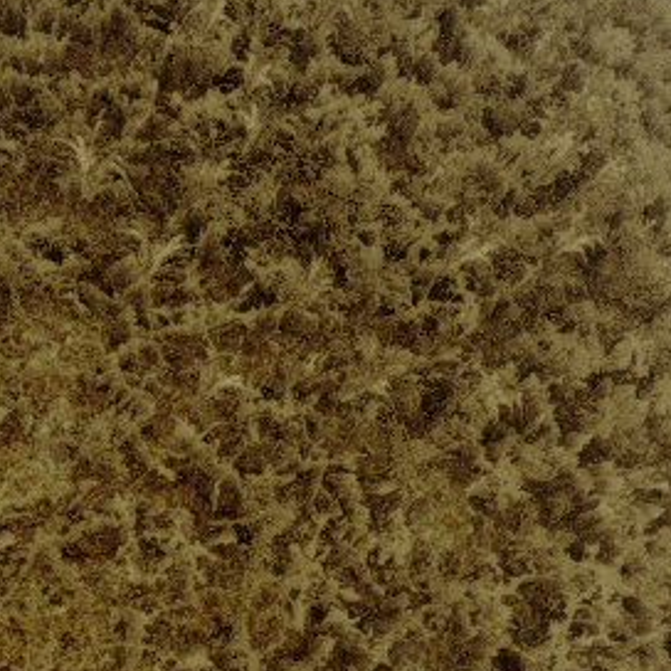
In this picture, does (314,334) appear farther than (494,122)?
No

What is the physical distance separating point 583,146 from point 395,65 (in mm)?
1607

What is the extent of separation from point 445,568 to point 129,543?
82.4 inches

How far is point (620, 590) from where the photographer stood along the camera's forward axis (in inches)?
203

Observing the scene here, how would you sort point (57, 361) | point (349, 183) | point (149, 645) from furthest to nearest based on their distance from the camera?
1. point (349, 183)
2. point (57, 361)
3. point (149, 645)

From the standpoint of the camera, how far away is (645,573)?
5439 millimetres

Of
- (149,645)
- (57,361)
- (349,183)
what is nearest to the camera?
(149,645)

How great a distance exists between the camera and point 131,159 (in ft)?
17.7

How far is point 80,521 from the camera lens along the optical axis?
15.2 feet

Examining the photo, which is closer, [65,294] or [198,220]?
[65,294]

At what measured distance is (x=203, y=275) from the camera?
5.40 m

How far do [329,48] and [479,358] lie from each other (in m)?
2.51

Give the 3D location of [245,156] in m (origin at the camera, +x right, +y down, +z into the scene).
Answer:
(-0.56, -1.18, 5.51)

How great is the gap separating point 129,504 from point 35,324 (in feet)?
4.00

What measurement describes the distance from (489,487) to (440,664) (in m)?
1.22

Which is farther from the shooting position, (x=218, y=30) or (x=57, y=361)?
(x=218, y=30)

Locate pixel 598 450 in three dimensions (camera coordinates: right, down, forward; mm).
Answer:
(2124, 930, 6051)

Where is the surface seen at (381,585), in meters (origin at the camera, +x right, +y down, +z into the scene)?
(0.32, 1.65, 5.11)

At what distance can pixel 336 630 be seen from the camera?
4828 millimetres

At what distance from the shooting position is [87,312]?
502 centimetres

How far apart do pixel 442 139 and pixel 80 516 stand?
12.8 feet

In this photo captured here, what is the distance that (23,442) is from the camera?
15.5ft

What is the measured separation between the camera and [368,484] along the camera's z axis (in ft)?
17.4
